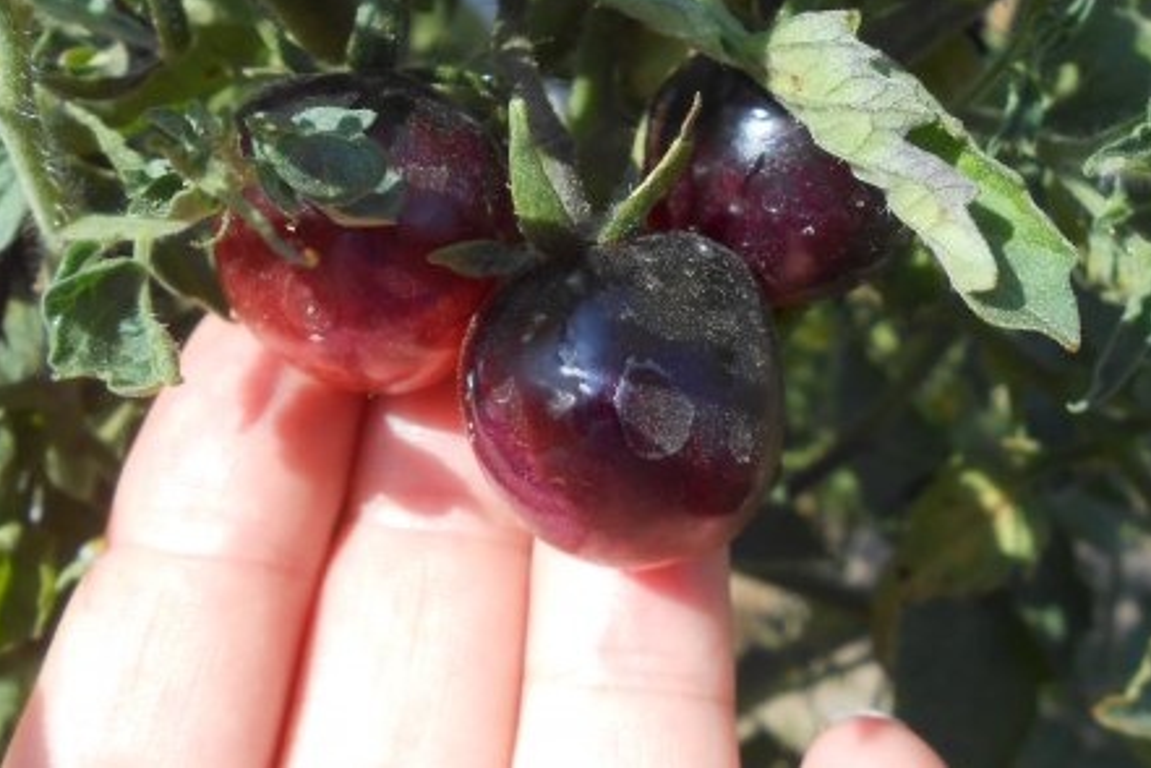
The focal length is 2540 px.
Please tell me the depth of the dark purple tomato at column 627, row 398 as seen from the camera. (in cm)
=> 22.7 cm
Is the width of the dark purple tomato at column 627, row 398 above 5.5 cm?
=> No
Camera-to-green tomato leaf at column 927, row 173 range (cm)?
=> 20.5 cm
